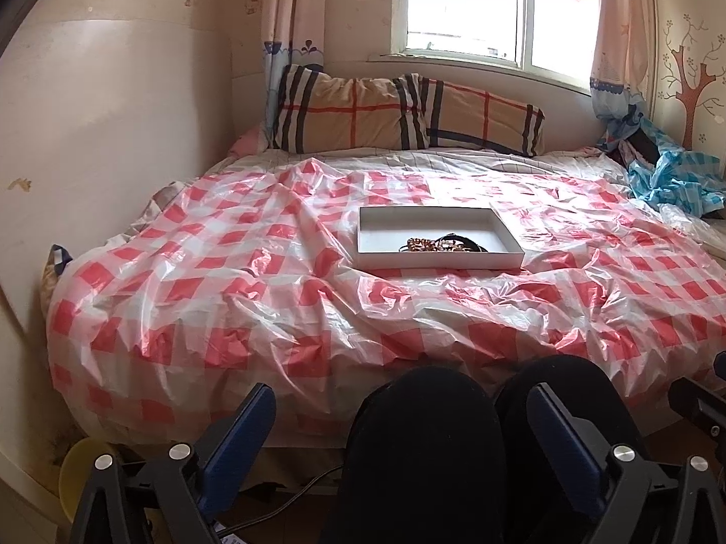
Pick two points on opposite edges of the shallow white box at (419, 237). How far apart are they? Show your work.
True span ≈ 31.1 cm
Edge pixels: (357, 237), (513, 237)
Span in the image = 513 - 357 = 156 px
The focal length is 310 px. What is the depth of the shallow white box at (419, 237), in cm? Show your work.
Depth = focal length · true span / span in the image = 310 · 31.1 / 156 = 61.8 cm
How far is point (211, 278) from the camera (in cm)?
42.2
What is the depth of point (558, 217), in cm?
70.7
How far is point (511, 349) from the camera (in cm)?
34.5
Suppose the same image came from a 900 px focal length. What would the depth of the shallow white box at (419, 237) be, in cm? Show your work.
Depth = focal length · true span / span in the image = 900 · 31.1 / 156 = 179.4 cm
